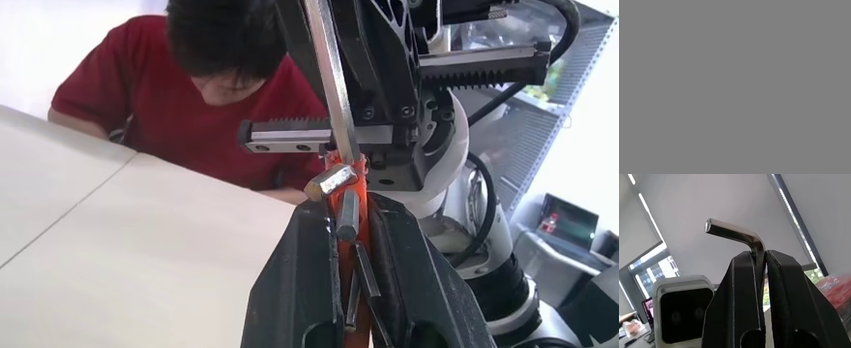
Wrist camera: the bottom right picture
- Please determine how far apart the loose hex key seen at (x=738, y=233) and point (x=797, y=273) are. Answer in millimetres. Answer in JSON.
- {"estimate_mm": 30}
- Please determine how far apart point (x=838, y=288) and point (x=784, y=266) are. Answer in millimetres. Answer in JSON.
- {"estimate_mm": 560}
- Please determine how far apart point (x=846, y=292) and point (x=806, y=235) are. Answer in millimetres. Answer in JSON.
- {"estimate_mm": 622}
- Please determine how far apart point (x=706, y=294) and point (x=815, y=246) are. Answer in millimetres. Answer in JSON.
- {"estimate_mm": 1021}
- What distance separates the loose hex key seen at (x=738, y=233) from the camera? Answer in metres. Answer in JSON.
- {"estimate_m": 0.096}
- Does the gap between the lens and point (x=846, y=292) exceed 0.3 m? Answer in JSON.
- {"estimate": true}
